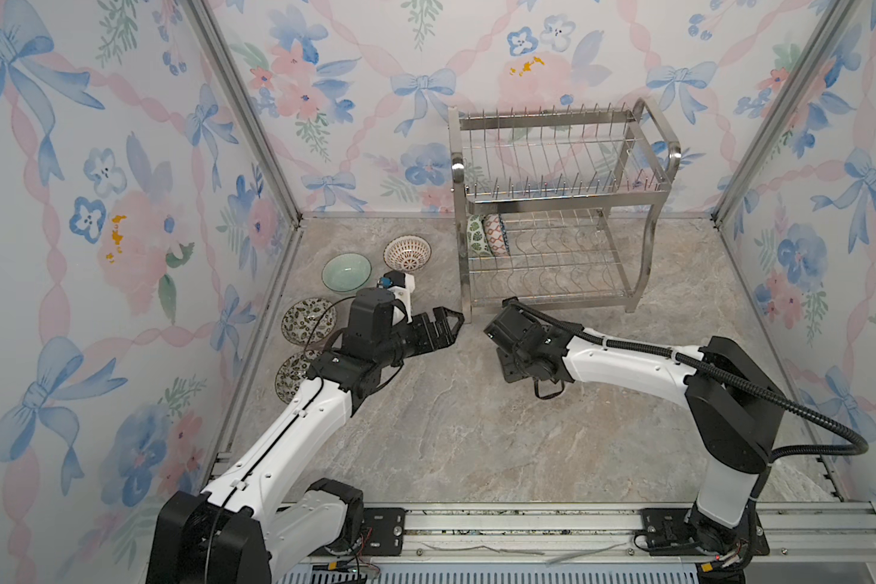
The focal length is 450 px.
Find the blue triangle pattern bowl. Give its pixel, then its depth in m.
(492, 224), 1.037 m
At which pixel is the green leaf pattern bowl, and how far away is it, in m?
(477, 244), 1.034 m
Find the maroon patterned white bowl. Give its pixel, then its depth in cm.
(408, 252), 112.8 cm
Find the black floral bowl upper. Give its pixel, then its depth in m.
(307, 321), 1.002 m
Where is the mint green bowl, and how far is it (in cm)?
(346, 272), 107.4 cm
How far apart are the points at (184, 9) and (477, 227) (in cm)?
68.9
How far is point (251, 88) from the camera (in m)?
0.974
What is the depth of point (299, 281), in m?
1.093
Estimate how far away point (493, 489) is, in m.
0.802
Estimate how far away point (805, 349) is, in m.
0.942
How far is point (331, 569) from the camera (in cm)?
72.2
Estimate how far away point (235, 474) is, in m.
0.445
